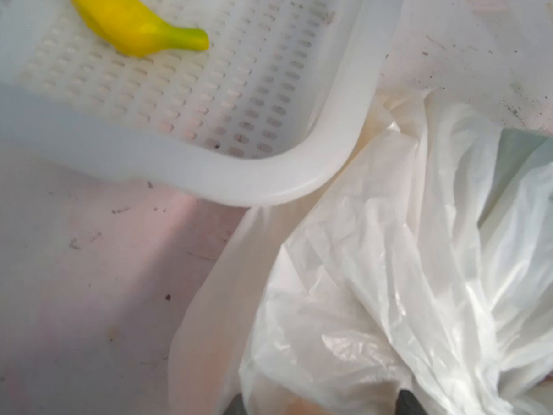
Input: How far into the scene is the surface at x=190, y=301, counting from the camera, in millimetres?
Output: roughly 186 millimetres
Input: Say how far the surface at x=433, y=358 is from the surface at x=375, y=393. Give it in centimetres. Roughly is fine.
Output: roughly 2 centimetres
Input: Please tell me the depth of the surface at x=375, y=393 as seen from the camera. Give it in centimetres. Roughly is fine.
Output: roughly 9 centimetres
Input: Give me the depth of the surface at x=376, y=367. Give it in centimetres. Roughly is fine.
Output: roughly 9 centimetres
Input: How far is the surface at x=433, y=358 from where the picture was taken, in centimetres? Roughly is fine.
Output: roughly 9 centimetres
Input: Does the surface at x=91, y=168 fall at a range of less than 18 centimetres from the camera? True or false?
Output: true
